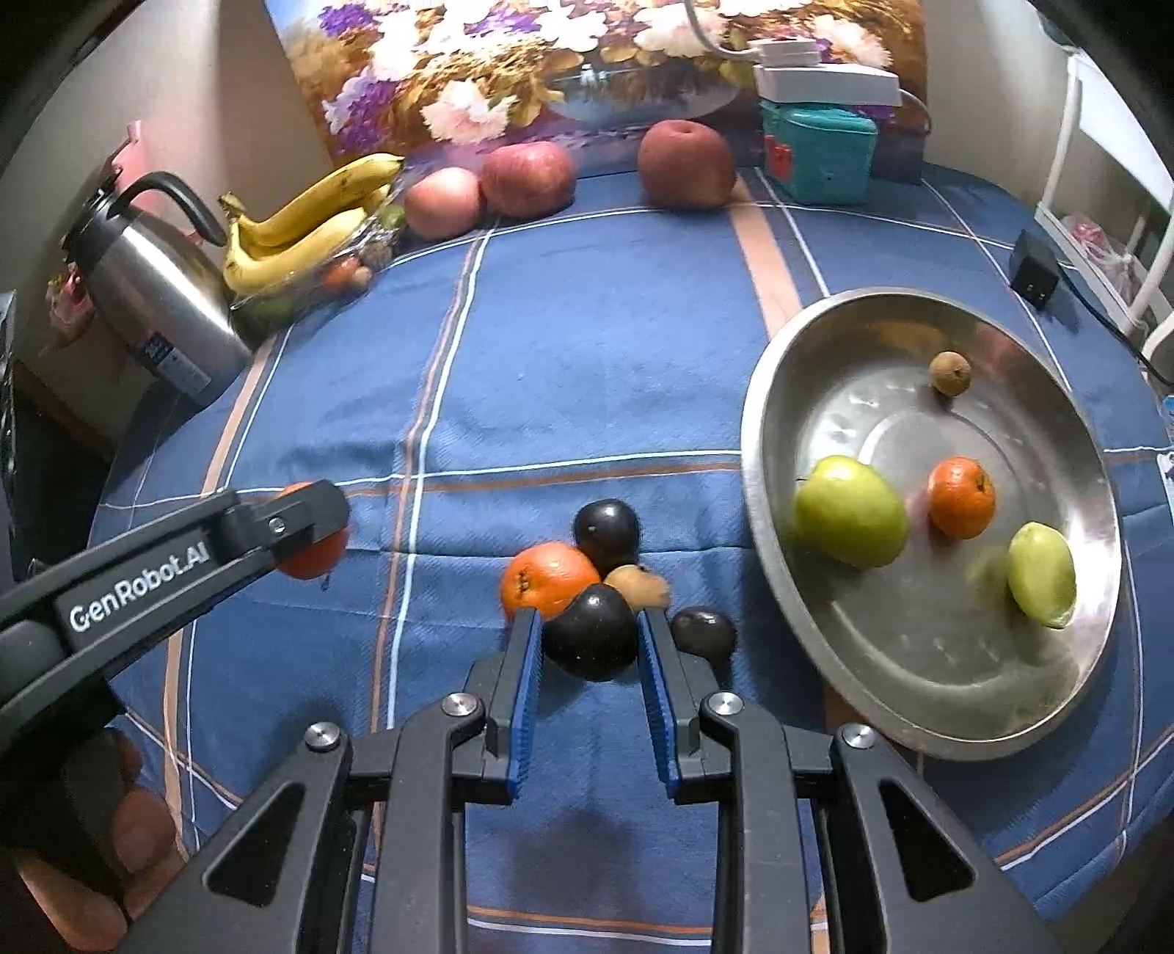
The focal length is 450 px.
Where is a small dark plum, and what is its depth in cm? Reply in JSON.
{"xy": [605, 528], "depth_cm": 17.8}
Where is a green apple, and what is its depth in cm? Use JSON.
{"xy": [850, 511], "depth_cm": 14.5}
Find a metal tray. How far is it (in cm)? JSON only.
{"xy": [927, 643], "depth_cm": 14.6}
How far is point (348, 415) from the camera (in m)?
0.266
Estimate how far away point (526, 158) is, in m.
0.274
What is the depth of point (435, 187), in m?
0.293
